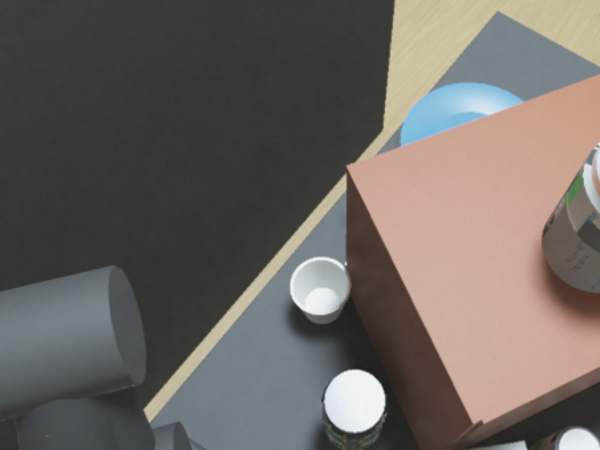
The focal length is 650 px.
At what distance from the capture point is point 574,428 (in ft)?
2.29

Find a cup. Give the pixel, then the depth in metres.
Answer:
[320,288], 0.925 metres

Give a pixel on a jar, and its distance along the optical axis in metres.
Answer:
[353,409], 0.714 metres

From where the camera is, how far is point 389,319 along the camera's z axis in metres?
0.70

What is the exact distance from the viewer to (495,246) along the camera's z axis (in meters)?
0.58

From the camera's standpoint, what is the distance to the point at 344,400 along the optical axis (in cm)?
71.9

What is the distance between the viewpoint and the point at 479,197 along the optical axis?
0.60 m

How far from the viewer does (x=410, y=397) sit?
0.75 metres

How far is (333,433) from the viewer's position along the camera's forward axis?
73.4cm

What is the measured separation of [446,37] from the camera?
1879 mm
